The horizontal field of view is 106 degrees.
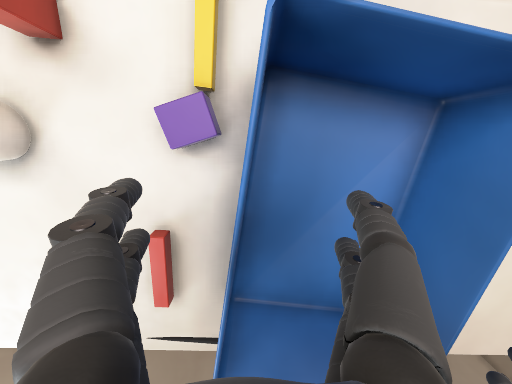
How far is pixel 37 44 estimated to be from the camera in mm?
234

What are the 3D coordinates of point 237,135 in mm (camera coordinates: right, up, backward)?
(-26, 78, -271)

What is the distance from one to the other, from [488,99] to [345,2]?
0.21 meters

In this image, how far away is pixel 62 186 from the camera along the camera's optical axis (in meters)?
0.28

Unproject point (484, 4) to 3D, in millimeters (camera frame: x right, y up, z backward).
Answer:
(278, 228, -238)

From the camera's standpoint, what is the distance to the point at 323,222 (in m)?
0.30

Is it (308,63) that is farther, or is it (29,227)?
(29,227)

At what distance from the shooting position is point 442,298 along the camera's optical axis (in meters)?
0.23

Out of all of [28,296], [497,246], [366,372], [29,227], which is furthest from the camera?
[28,296]

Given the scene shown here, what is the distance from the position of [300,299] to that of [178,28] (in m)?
0.44

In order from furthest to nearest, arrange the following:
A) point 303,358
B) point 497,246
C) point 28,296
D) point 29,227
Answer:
point 28,296
point 29,227
point 303,358
point 497,246

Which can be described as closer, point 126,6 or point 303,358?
point 126,6

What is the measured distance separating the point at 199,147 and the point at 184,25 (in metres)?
0.14

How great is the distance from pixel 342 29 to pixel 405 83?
13.3 cm

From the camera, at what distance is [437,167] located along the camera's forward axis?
0.840 feet

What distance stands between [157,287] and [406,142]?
1.409 ft

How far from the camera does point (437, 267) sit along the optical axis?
0.24 m

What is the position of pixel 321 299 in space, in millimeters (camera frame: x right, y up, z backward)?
(116, -191, -347)

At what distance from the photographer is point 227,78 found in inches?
9.87

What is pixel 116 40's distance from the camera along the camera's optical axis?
0.772ft

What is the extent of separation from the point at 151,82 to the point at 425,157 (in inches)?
15.10

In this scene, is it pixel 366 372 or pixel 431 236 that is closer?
pixel 366 372

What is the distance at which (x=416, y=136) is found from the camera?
27.2cm
